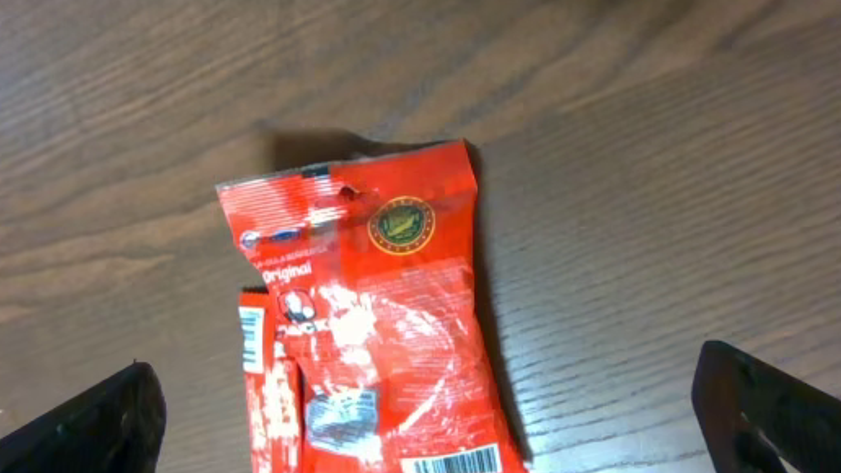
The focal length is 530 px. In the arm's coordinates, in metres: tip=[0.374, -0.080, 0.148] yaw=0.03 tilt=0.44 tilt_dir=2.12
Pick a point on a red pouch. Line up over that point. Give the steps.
Red pouch: pixel (272, 371)
Spot straight below the gripper: (492, 263)
Error right in the picture ~ -0.110 m
Error up in the picture ~ -0.059 m
Picture right, in the arm's axes = (cos(yaw), sin(yaw)) = (cos(0.03), sin(0.03)) = (1.000, 0.030)
Picture up, in the arm's axes = (-sin(yaw), cos(yaw)) = (-0.030, 1.000)
Move = error right * picture right + error up * picture up = -0.110 * (1.000, 0.030) + (-0.059) * (-0.030, 1.000) = (-0.108, -0.062) m
New position = tip + move = (0.374, -0.080) + (-0.108, -0.062) = (0.266, -0.142) m
Distance to move = sqrt((-0.108)**2 + (-0.062)**2) = 0.125 m
Lined up before the move (within 0.02 m)? 0.125 >= 0.02, so no
